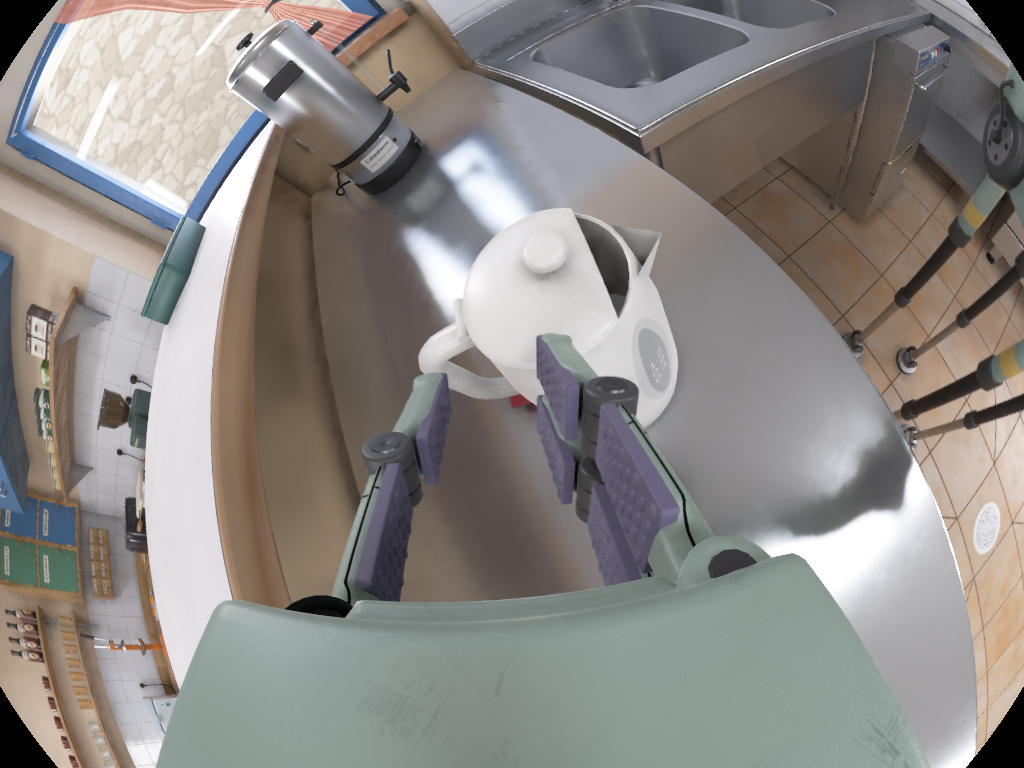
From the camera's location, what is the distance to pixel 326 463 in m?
0.497

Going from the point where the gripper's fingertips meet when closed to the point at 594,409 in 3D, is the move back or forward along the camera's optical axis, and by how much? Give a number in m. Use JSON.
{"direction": "back", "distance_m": 0.041}

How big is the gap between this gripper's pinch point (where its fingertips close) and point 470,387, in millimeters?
176

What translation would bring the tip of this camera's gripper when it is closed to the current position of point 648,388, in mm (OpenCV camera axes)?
(102, -6, 110)

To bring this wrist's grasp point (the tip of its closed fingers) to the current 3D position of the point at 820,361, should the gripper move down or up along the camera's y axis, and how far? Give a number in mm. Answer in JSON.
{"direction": "up", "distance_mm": 31}

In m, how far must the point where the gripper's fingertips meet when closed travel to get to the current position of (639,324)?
0.105

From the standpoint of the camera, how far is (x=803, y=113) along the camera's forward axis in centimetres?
45.0

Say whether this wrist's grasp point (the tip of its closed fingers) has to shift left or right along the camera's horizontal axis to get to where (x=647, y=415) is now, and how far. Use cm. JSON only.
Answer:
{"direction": "right", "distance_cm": 12.0}

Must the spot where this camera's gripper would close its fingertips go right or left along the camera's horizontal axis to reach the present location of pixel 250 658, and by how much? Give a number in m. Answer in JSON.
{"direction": "left", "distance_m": 0.023}

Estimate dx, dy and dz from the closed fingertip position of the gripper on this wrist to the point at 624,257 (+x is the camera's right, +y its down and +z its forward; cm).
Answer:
(8.5, -9.9, 10.3)

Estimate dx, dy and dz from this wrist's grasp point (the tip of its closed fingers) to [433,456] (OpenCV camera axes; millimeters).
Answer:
(-17, 12, -27)

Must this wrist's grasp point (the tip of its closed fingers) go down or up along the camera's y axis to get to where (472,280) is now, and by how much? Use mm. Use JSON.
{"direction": "up", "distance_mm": 74}

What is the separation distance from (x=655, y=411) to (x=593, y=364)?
0.138 metres

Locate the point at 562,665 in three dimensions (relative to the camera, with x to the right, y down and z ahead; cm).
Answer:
(0.5, 2.8, 2.8)

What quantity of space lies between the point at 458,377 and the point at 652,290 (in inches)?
6.39

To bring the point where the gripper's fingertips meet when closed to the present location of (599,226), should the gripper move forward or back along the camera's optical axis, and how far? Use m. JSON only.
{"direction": "forward", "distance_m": 0.068}

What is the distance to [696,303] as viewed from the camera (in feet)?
1.071

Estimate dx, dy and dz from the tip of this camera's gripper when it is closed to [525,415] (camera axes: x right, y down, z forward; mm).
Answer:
(21, 24, 254)

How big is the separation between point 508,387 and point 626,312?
0.173m

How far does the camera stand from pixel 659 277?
1.153 feet
